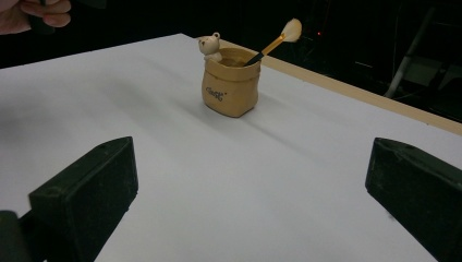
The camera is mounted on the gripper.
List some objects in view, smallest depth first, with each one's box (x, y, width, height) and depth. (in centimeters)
makeup brush: [244, 19, 58, 48], 27.8 cm
tan bear pen holder: [202, 48, 58, 70], 30.9 cm

